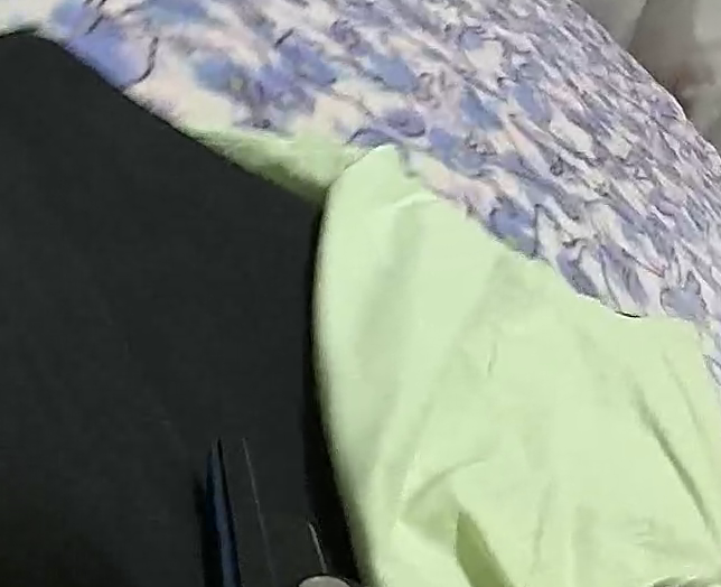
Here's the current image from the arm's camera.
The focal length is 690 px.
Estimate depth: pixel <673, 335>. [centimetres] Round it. Around 37cm.
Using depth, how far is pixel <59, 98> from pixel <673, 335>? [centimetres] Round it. ~34cm
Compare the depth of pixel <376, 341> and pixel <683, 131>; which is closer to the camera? Closer: pixel <376, 341>
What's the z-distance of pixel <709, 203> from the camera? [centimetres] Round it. I'd estimate 85cm.
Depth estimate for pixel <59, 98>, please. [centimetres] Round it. Approximately 21cm.
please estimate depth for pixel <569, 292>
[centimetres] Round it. I'd estimate 34cm.
